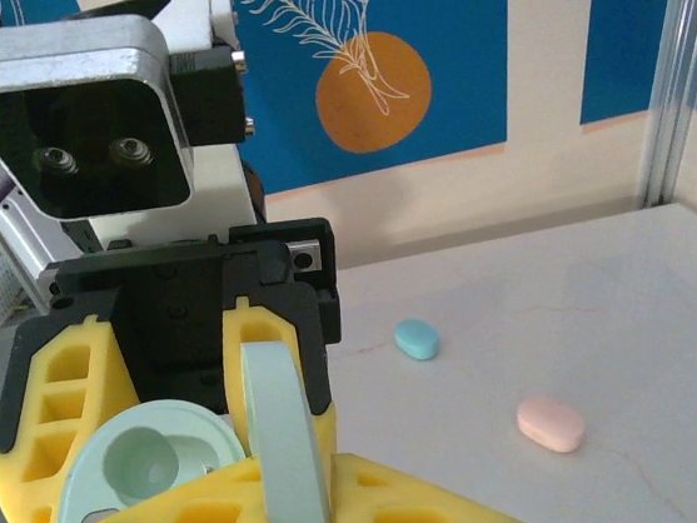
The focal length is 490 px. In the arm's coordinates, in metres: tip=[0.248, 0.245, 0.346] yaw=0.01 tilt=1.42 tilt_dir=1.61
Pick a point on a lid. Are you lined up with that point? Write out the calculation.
Lid: pixel (285, 464)
Spot straight below the gripper: (313, 476)
Gap right in the picture ≈ 0.001 m
Gap up in the picture ≈ -0.015 m (measured in the arm's xy plane; from this camera angle, the point appears above the landing spot)
Picture right, in the arm's axes = (cos(yaw), sin(yaw)) = (cos(0.01), sin(0.01)) = (1.000, 0.010)
Picture up, in the arm's axes = (-sin(yaw), cos(yaw)) = (-0.010, 1.000)
Move = gap right × picture right + gap up × picture up = 0.001 × (1.000, 0.010) + (-0.015) × (-0.010, 1.000) = (0.001, -0.015) m
Goal = tip + move = (0.248, 0.245) + (0.001, -0.015) = (0.249, 0.230) m
Distance to move = √(0.001² + (-0.015)²) = 0.015 m
Lined up (within 0.02 m)? 0.015 < 0.02, so yes
